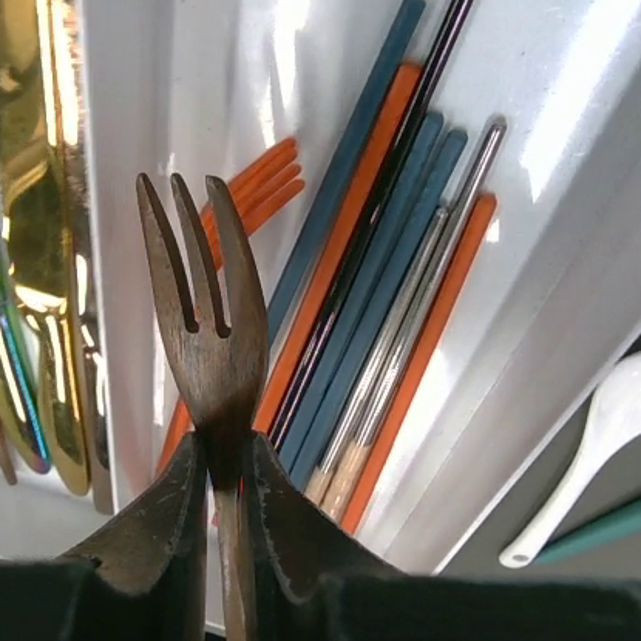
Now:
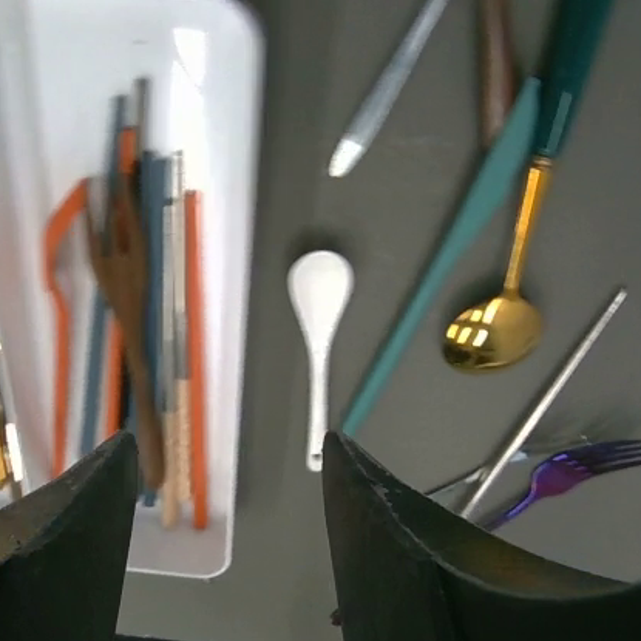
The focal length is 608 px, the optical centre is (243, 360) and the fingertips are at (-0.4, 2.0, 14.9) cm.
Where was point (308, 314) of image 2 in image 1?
[605, 413]
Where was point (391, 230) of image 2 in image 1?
out of view
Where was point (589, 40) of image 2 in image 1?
out of view
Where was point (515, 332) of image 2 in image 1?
out of view
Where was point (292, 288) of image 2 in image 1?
[604, 378]
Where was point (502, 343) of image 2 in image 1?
out of view
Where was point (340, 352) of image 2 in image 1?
[617, 465]
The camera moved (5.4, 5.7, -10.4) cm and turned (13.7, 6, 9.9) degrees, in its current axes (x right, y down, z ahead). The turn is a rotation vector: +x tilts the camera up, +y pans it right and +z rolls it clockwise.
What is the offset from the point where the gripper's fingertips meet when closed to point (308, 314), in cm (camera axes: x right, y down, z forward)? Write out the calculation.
Same point in image 1: (605, 413)
Lens distortion: small
Without the rotation = (605, 413) rotated by (-13.7, -6, -9.9) degrees = (551, 499)
Shift in x = 551 - 308 = 243 px
Pixels from centre = 551 - 243 = 308 px
Depth = (focal length · move right - pixels from centre · move ahead) / shift = (608 · 5.4 - 308 · (-10.4)) / 243 = (3283.2 - (-3203.2)) / 243 = 6486.4 / 243 = 26.7 cm
Right of the camera = (x - centre x) · depth / focal length = (308 - 243) · 26.7 / 608 = 2.9 cm
Down from the camera = (y - centre y) · depth / focal length = (314 - 360) · 26.7 / 608 = -2.0 cm
Offset = (right, down, depth) - fingertips = (2.9, -2.0, 26.7) - (-0.4, 2.0, 14.9) = (3.3, -4.0, 11.8) cm
Between the fingers? no
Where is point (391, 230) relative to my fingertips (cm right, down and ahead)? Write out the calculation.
Same point in image 1: out of view, so can't triangulate
Estimated depth ≈ 24.7 cm
Right of the camera = (x - centre x) · depth / focal length = (391 - 243) · 24.7 / 608 = 6.0 cm
Down from the camera = (y - centre y) · depth / focal length = (230 - 360) · 24.7 / 608 = -5.3 cm
Offset = (right, down, depth) - fingertips = (6.0, -5.3, 24.7) - (-0.4, 2.0, 14.9) = (6.4, -7.3, 9.8) cm
Between the fingers? no
